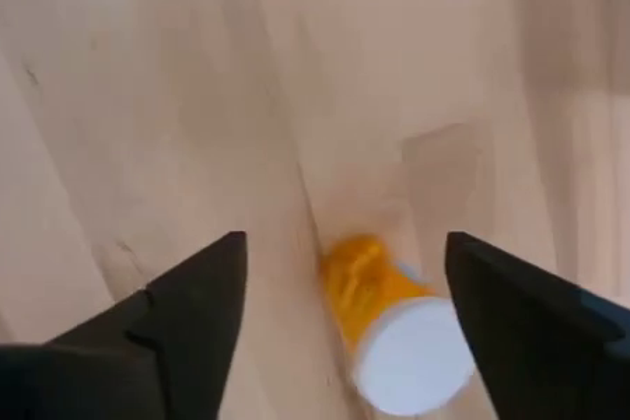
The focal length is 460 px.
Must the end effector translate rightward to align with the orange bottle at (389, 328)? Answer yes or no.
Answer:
Yes.
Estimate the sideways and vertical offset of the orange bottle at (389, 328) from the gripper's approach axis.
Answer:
Right 15 mm, down 43 mm.
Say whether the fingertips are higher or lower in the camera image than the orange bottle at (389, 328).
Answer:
Higher.
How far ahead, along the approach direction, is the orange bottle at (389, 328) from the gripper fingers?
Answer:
Roughly 24 mm.
